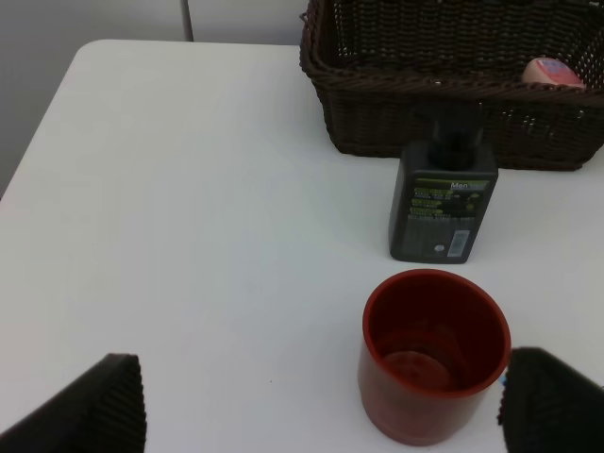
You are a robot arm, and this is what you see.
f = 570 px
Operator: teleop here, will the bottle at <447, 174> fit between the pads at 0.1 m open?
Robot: yes
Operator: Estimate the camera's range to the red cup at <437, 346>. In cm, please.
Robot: 40.4 cm
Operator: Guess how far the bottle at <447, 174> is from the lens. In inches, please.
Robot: 15.7 in
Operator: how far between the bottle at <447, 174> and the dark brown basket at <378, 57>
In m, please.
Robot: 0.280 m
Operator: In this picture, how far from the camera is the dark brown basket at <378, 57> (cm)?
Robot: 63.5 cm
